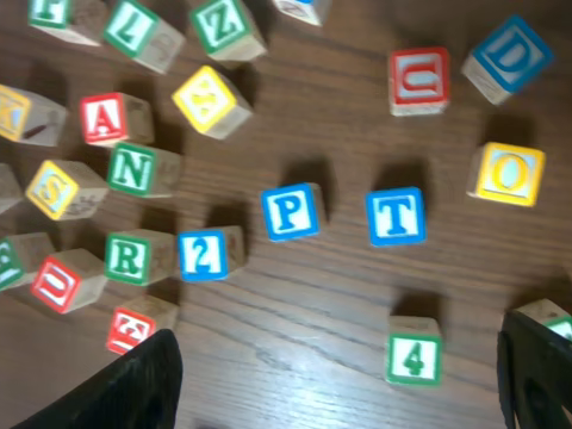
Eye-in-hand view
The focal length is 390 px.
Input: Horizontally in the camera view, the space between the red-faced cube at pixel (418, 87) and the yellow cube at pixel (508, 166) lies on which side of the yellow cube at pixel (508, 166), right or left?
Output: left
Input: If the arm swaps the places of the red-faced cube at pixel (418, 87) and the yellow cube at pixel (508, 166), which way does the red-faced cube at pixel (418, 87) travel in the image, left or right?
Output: right
